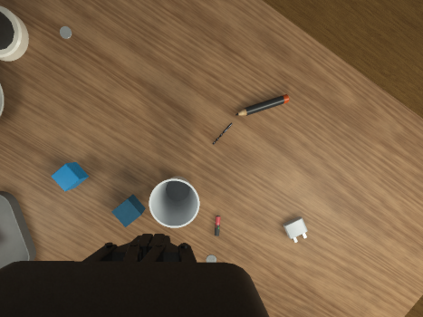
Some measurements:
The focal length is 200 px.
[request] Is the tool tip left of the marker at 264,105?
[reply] Yes
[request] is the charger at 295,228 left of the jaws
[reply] No
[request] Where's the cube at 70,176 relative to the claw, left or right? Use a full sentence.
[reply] With the gripper as reference, the cube at 70,176 sits to the left.
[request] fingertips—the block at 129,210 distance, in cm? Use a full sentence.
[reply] The gap from the gripper tips to the block at 129,210 is around 27.4 cm.
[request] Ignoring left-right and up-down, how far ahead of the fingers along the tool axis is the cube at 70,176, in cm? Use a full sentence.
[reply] The approach depth from the fingertips to the cube at 70,176 is about 24.8 cm.
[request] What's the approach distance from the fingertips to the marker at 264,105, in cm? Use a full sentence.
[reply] Counting only the direction the gripper points, the marker at 264,105 is ahead of the jaw tips by 27.5 cm.
